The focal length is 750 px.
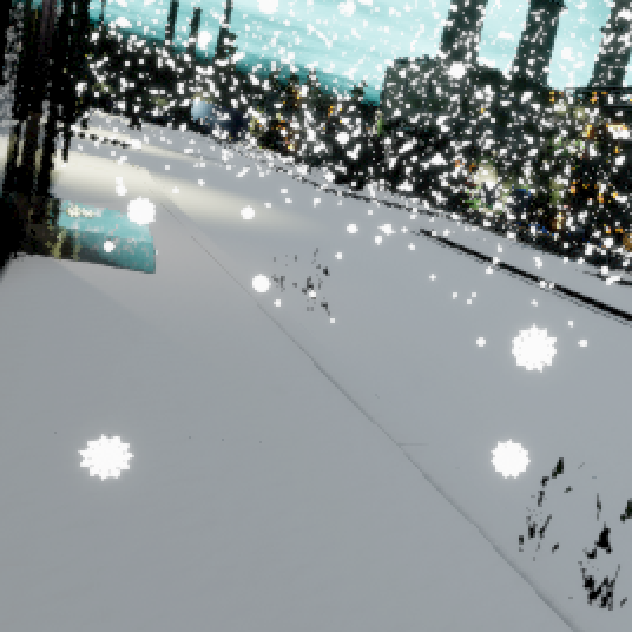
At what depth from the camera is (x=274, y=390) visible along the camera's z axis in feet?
24.6

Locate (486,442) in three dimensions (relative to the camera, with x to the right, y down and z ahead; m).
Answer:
(1.89, 1.37, 7.95)

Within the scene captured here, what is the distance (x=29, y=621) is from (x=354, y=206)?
38831 mm

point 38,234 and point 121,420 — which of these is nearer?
point 121,420

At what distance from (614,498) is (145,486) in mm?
4443

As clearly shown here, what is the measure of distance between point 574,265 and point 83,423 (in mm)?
30102

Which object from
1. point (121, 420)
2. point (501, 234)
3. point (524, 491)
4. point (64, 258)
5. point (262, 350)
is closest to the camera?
point (121, 420)

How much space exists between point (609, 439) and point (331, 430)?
4.12 meters

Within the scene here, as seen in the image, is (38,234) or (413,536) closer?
(413,536)

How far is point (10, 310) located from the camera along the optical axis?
8.51 meters

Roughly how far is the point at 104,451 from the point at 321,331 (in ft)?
30.1

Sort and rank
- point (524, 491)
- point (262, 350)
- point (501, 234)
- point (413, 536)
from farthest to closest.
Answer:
point (501, 234) → point (262, 350) → point (524, 491) → point (413, 536)

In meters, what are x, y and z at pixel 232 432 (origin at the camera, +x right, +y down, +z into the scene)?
(-0.61, 0.94, 6.27)

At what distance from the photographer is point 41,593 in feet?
12.8

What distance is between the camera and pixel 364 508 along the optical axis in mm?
5326

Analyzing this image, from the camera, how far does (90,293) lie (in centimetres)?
983

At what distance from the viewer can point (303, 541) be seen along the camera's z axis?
15.6 feet

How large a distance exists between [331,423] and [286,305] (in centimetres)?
603

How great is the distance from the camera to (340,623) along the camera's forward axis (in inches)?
155

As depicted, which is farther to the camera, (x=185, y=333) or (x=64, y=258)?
(x=64, y=258)

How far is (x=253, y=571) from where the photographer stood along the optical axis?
4316 mm

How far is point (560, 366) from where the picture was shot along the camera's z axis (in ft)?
40.7

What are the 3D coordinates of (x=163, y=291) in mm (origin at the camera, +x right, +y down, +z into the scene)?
(-1917, -320, 10748)
